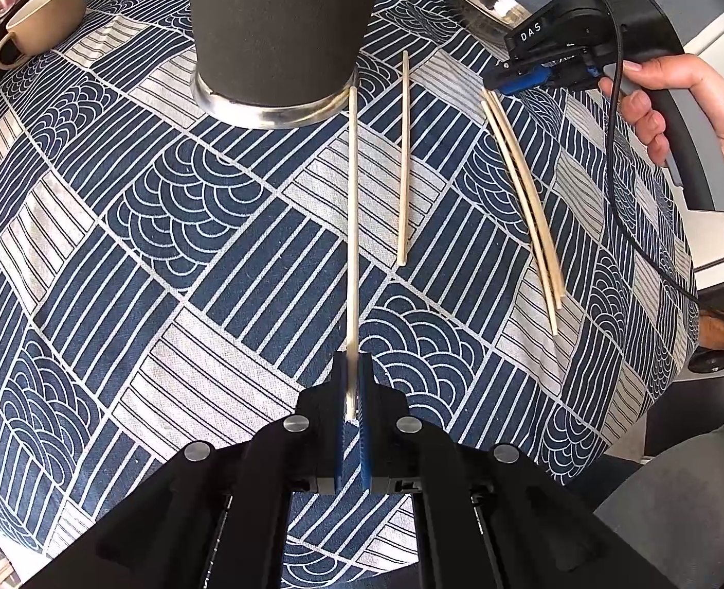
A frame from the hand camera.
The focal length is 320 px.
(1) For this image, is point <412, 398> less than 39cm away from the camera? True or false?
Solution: true
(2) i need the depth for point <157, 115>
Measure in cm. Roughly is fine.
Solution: 15cm
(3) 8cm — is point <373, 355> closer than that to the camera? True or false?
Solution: false
